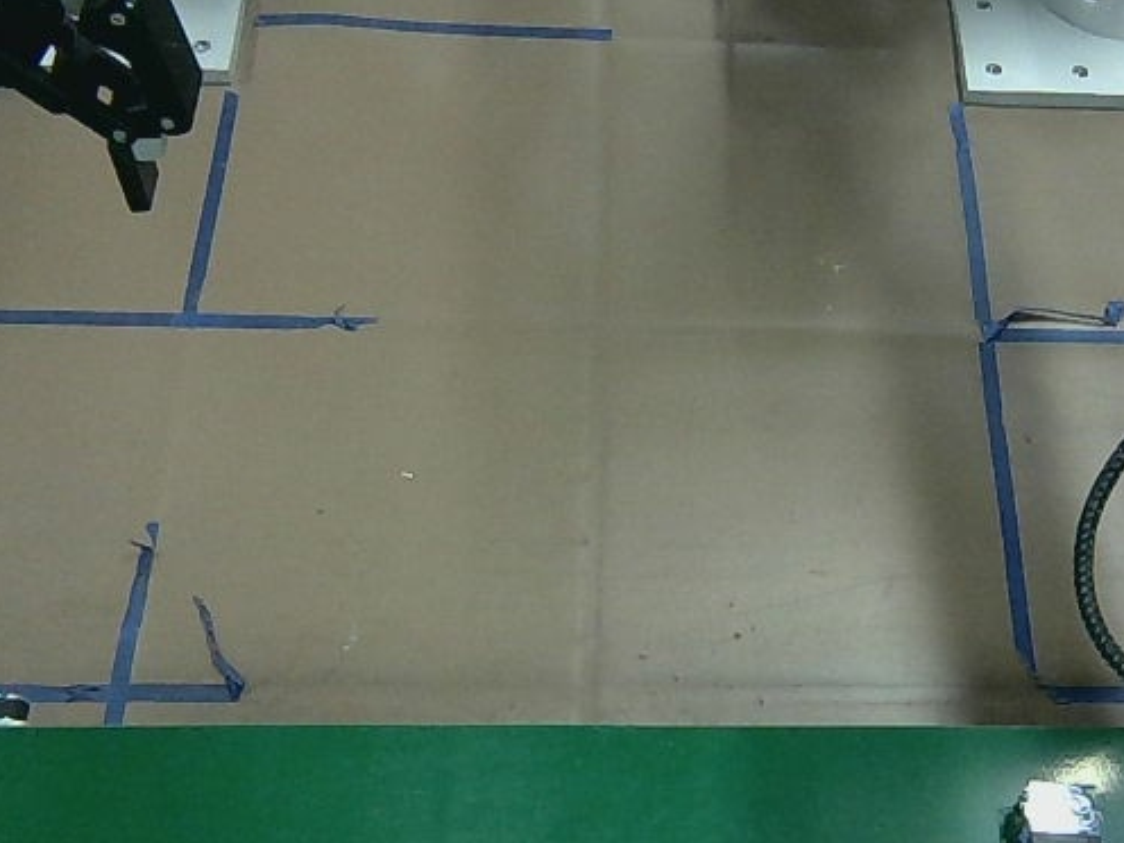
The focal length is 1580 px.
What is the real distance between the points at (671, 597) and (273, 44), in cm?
49.3
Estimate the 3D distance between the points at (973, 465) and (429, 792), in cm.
37.6
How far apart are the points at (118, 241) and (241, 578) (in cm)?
25.6
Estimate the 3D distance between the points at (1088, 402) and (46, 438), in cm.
61.7
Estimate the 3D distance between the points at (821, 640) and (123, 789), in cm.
36.6
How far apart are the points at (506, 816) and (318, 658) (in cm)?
17.3
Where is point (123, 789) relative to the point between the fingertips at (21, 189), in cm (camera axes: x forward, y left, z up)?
14.5, 1.6, -25.9
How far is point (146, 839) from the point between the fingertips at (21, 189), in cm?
31.3
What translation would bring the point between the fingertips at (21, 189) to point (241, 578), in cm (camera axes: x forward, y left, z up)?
27.9, 0.1, -16.9
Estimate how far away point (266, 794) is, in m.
0.748
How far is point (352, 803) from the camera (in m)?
0.747
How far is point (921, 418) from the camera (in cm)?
95.1
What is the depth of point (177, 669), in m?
0.852
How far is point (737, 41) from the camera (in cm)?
109.9
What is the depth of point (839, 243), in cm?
101.8
